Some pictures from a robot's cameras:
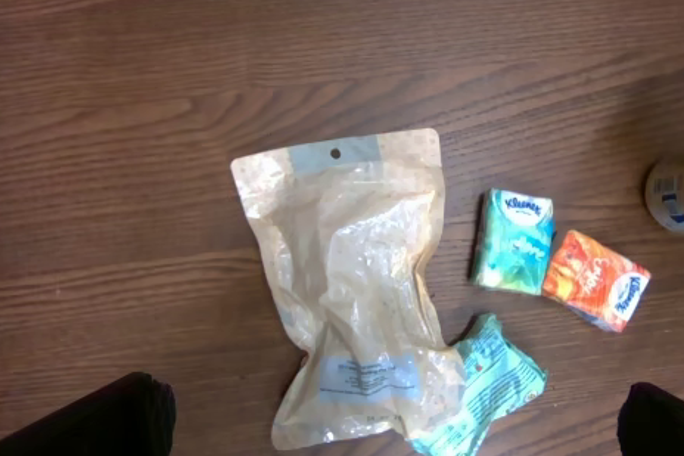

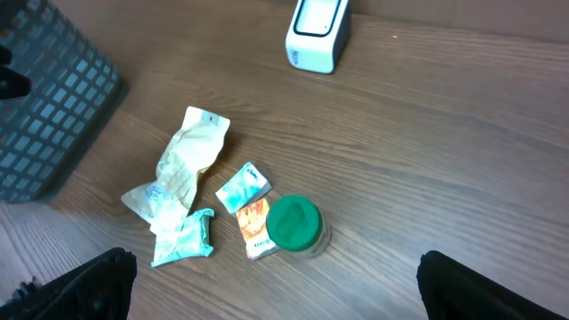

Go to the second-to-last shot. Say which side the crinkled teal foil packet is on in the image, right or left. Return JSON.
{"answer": "right"}
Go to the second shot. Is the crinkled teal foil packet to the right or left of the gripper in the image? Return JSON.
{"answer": "left"}
